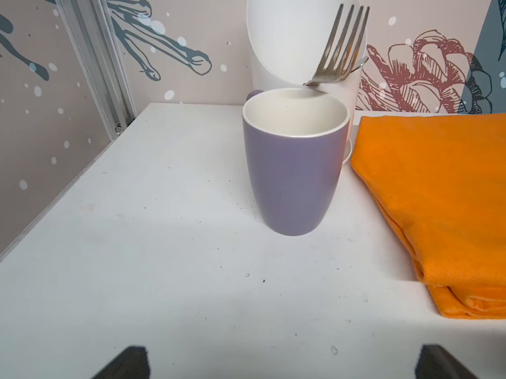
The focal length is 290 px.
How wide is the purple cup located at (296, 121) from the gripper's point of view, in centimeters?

7.3

